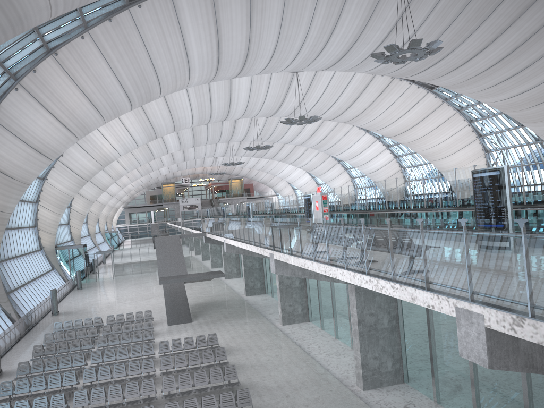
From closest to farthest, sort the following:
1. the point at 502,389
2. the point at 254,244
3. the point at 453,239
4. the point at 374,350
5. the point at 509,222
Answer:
1. the point at 509,222
2. the point at 453,239
3. the point at 502,389
4. the point at 374,350
5. the point at 254,244

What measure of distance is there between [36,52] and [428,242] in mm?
23068

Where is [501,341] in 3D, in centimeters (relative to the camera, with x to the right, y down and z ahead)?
(282, 168, 578)

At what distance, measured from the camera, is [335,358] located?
19553 millimetres

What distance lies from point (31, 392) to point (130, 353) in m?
4.22

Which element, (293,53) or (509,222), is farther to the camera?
(293,53)

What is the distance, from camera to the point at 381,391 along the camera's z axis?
51.9ft

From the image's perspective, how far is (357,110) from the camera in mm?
52781

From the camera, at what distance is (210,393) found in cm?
1671

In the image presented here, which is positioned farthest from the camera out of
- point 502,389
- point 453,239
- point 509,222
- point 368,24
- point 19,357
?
point 368,24

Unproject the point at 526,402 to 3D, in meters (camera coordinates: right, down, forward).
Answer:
(5.90, 4.62, 10.94)

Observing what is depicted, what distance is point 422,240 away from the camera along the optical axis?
6874 millimetres

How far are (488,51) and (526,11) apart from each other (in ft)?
12.0

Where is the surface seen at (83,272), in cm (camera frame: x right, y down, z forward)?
(-2029, 741, 5075)

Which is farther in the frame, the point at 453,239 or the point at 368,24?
the point at 368,24

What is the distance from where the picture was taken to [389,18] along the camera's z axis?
3061 cm

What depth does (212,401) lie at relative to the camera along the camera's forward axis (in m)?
14.2

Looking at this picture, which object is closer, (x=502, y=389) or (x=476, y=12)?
(x=502, y=389)

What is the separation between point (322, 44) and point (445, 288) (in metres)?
28.5

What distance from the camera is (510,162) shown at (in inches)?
528

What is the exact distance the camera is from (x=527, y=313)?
5.03m

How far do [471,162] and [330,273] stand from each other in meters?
51.1

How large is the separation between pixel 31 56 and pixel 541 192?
904 inches
